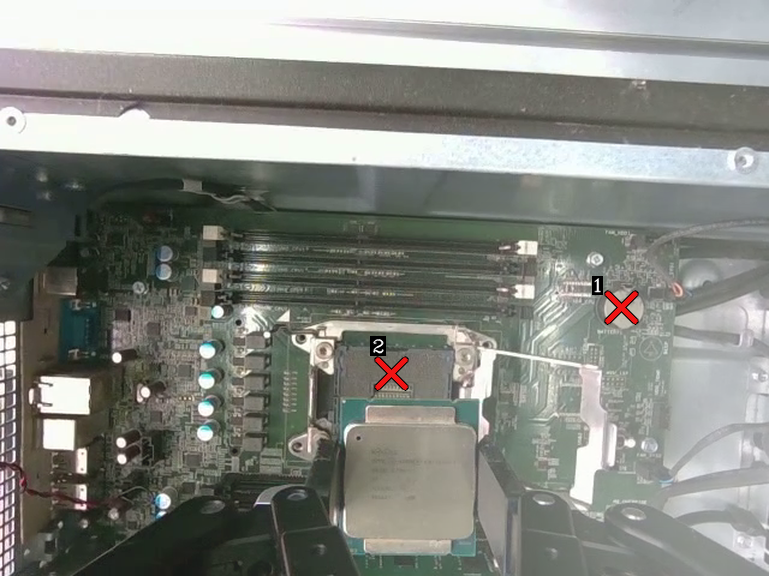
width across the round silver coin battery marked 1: 21 millimetres.
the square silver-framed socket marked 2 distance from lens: 240 millimetres.
